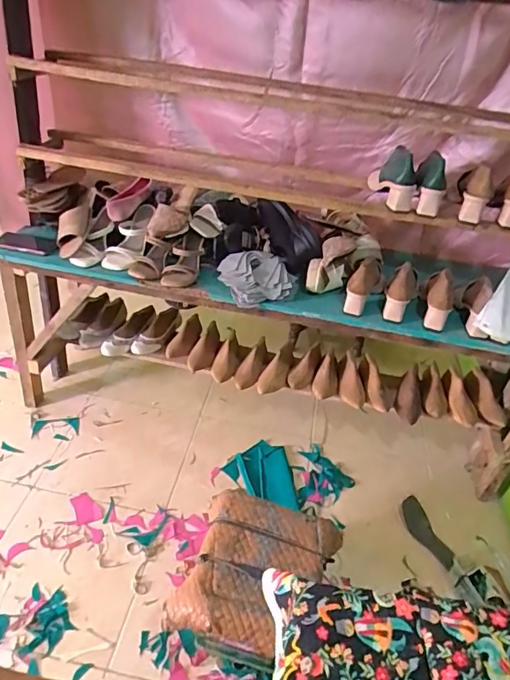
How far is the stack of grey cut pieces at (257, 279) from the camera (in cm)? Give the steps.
Endpoints: (219, 279), (296, 279)
Actual span ~ 20.1 cm
Apparent span = 296 - 219 = 77 px
Focal length ~ 490 px
Depth = focal length * actual span / apparent span = 490 * 20.1 / 77 = 127.9 cm
